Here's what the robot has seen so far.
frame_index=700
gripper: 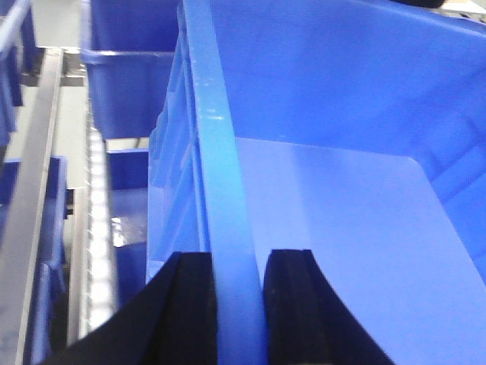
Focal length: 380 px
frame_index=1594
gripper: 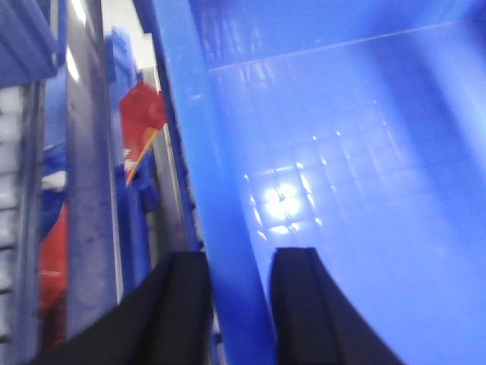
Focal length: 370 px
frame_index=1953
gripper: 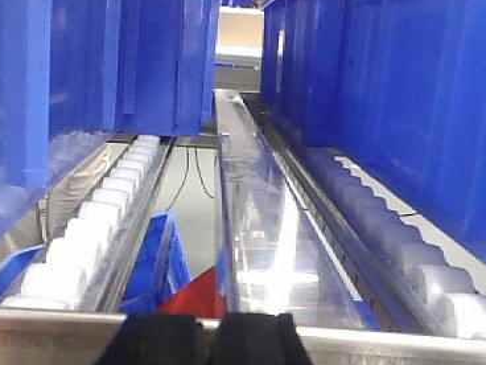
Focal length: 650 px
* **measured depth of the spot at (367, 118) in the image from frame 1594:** 31 centimeters.
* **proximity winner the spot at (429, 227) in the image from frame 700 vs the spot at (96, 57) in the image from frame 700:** The spot at (429, 227) in the image from frame 700.
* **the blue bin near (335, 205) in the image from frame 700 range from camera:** 37 centimeters.
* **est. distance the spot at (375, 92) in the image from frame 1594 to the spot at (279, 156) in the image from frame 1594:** 11 centimeters.
